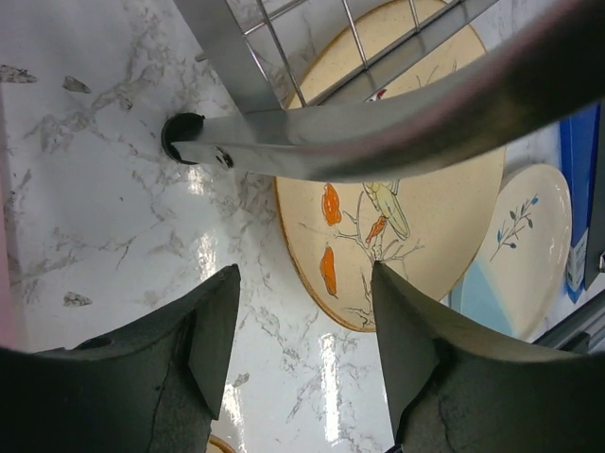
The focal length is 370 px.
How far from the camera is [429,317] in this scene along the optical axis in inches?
3.56

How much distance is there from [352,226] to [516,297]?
261 mm

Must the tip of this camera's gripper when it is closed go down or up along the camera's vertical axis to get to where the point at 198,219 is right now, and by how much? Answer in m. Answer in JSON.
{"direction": "up", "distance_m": 0.023}

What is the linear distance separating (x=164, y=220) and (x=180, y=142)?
0.040 meters

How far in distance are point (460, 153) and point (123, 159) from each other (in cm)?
14.2

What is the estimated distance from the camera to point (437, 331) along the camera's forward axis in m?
0.081

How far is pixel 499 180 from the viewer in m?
0.288

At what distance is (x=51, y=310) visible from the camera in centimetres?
15.6

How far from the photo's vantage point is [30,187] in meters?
0.143

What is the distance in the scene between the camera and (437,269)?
0.279 metres

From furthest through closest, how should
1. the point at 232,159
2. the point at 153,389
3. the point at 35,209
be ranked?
the point at 35,209
the point at 232,159
the point at 153,389

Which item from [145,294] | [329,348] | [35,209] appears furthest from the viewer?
[329,348]

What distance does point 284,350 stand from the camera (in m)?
0.234

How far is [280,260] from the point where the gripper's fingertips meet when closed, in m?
0.070

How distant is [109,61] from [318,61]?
9.1cm

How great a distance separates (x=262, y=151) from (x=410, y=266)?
7.46 inches

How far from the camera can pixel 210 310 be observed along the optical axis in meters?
0.105

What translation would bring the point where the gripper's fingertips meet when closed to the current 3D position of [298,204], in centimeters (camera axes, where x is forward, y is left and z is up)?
(4.9, 0.3, 3.1)

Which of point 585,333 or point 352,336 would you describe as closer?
point 352,336

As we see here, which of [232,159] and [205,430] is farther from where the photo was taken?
[232,159]

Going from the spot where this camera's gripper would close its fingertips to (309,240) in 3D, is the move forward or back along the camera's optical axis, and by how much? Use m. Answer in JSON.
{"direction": "forward", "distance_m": 0.058}

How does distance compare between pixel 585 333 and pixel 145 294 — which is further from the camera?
pixel 585 333

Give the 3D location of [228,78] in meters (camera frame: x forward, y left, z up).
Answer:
(0.128, 0.028, 0.052)

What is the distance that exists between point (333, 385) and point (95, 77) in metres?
0.236

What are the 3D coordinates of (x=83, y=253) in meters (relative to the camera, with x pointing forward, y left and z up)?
(0.159, 0.097, -0.011)

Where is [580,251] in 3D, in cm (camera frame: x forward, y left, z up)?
(45.3, -33.7, -2.9)

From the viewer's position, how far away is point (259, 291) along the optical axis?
0.703 ft
